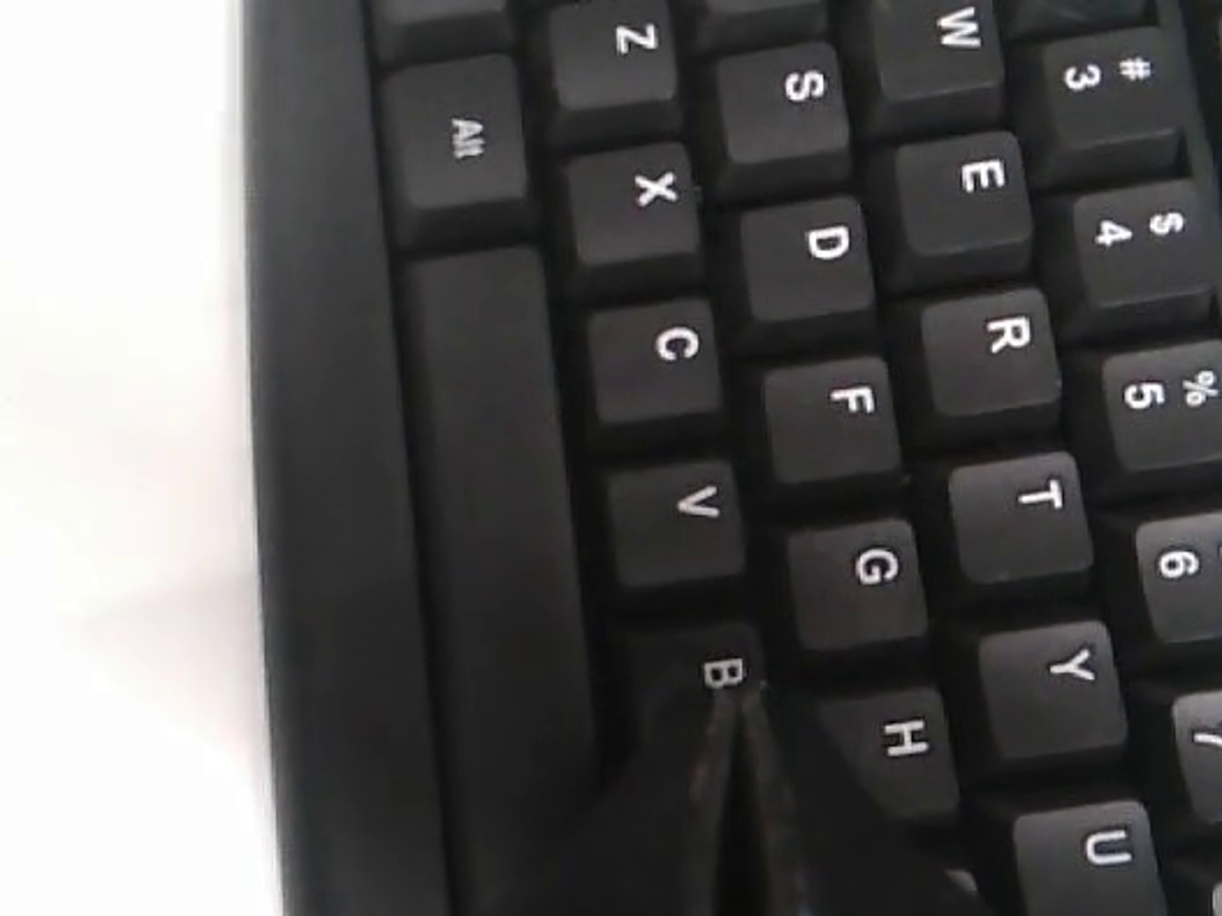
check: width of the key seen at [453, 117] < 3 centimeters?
Yes
